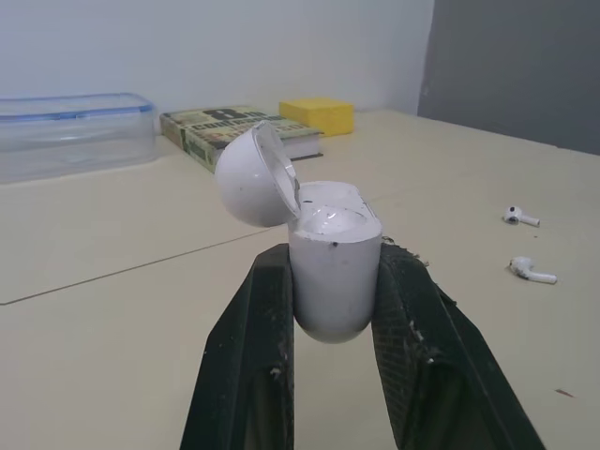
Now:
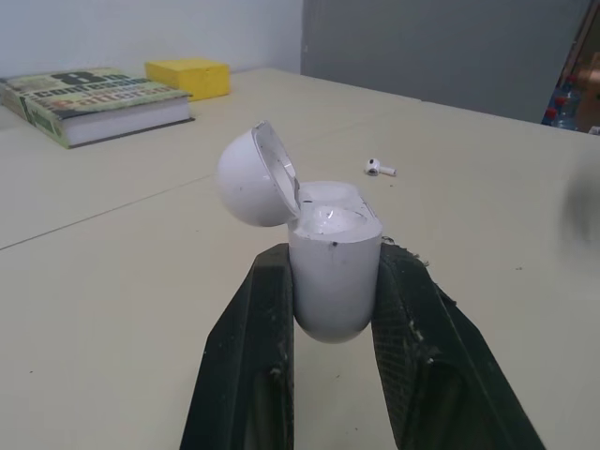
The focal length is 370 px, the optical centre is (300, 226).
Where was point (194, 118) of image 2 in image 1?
[322, 154]
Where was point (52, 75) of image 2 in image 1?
[204, 111]
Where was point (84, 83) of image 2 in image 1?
[230, 119]
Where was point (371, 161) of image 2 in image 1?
[512, 209]
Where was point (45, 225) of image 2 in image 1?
[201, 241]
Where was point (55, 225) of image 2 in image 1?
[209, 242]
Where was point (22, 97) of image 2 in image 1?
[182, 129]
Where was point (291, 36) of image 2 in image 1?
[413, 79]
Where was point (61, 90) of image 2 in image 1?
[212, 124]
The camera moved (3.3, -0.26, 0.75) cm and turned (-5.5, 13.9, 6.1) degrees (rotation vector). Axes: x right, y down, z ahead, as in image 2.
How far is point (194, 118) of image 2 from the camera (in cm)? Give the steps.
In image 1: (322, 154)
Lens distortion: small
Corrected for the turn = (322, 154) rotated by (5.5, -13.9, -6.1) degrees = (221, 117)
Parallax in x = 221 - 194 = 27 px
Pixels from centre = 221 - 300 = -79 px
Depth = (focal length × move right - pixels from centre × move ahead) / parallax = (370 × 3.3 - (-79) × 0.75) / 27 = (1221 - (-59.25)) / 27 = 1280.25 / 27 = 47.4 cm
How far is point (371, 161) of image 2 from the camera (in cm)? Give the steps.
In image 1: (512, 209)
Lens distortion: small
Corrected for the turn = (512, 209) rotated by (5.5, -13.9, -6.1) degrees = (403, 160)
Parallax in x = 403 - 371 = 32 px
Pixels from centre = 403 - 300 = 103 px
Depth = (focal length × move right - pixels from centre × move ahead) / parallax = (370 × 3.3 - 103 × 0.75) / 32 = (1221 - 77.25) / 32 = 1143.75 / 32 = 35.7 cm
